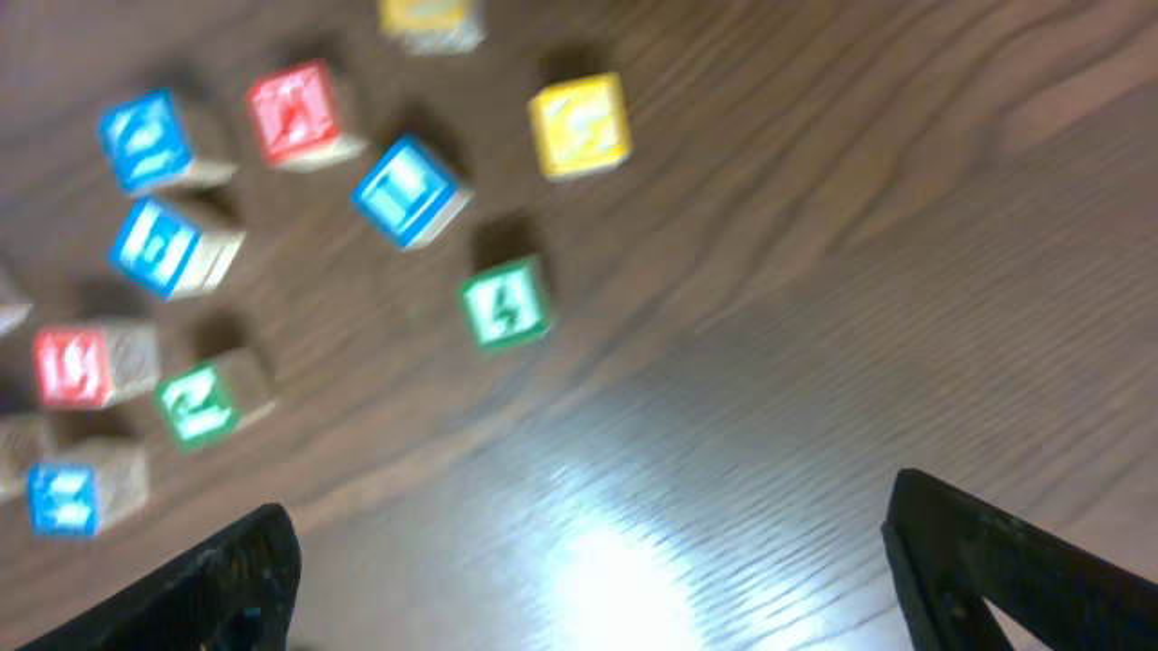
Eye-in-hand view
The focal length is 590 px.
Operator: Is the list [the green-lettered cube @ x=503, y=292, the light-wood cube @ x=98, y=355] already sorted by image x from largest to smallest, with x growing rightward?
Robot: Yes.
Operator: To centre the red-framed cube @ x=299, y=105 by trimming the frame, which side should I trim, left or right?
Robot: Right.
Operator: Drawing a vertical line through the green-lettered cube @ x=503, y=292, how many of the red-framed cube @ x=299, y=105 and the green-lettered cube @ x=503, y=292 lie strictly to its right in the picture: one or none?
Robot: None.
